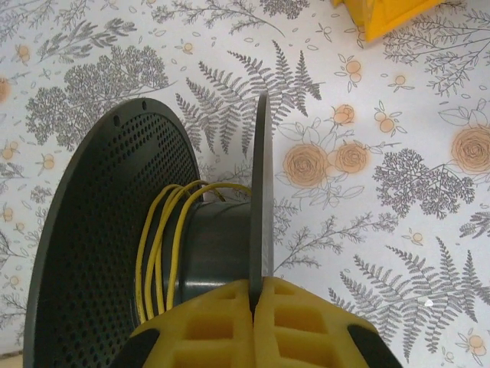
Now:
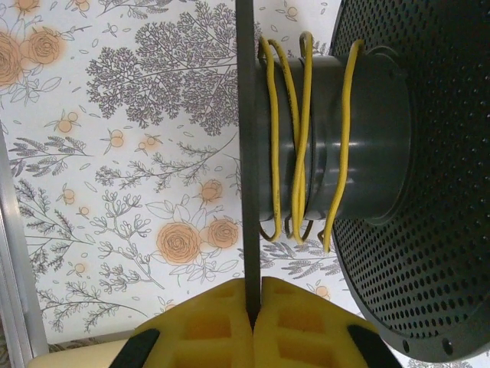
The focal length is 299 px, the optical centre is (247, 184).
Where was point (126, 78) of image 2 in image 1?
[57, 111]
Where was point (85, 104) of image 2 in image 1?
[24, 134]
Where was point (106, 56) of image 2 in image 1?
[42, 94]
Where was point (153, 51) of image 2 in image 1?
[78, 88]
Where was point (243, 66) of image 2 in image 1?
moved
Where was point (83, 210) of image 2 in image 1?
[19, 226]
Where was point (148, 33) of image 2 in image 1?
[74, 74]
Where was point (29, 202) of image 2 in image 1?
out of view
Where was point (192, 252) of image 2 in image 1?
hidden
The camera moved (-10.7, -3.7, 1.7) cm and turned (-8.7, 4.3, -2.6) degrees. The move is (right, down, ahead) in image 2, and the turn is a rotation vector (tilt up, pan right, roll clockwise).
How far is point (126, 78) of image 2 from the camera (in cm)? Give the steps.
In image 1: (57, 111)
Lens distortion: small
Without the rotation = (57, 111) rotated by (8.7, -4.3, 2.6) degrees = (17, 45)
Shift in x = 17 − 126 = -109 px
Pixels from centre = 17 − 247 = -230 px
Depth = (focal length × move right − pixels from centre × move ahead) / shift = (299 × (-10.7) − (-230) × 1.7) / (-109) = (-3199.3 − (-391)) / (-109) = -2808.3 / (-109) = 25.8 cm
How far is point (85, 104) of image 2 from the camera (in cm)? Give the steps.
In image 1: (24, 134)
Lens distortion: small
Without the rotation = (24, 134) rotated by (8.7, -4.3, 2.6) degrees = (-20, 69)
Shift in x = -20 − 85 = -105 px
Pixels from centre = -20 − 247 = -267 px
Depth = (focal length × move right − pixels from centre × move ahead) / shift = (299 × (-10.7) − (-267) × 1.7) / (-105) = (-3199.3 − (-453.9)) / (-105) = -2745.4 / (-105) = 26.1 cm
